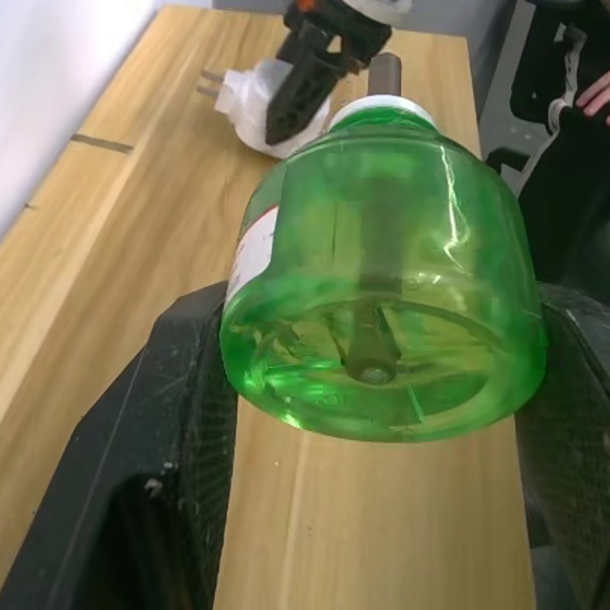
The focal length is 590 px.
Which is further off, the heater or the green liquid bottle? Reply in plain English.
Of the heater and the green liquid bottle, the camera is farther from the heater.
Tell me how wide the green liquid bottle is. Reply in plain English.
In reality, the green liquid bottle is 41 mm wide.
